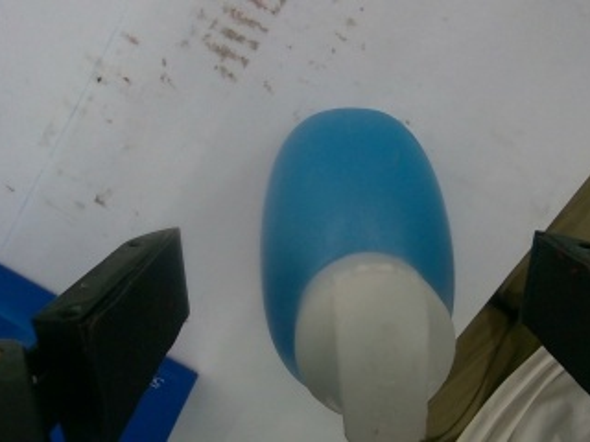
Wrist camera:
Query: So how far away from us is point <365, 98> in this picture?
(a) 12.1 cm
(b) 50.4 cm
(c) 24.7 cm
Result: (c)
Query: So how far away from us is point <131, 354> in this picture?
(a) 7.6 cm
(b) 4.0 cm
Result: (a)
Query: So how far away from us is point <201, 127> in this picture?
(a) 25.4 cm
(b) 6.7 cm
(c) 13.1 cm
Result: (a)
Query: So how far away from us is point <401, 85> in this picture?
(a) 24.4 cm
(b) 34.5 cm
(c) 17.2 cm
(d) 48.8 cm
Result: (a)
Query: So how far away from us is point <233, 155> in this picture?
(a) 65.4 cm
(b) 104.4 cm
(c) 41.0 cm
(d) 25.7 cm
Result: (d)
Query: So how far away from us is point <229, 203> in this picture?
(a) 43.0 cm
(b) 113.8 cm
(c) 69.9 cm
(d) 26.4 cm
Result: (d)
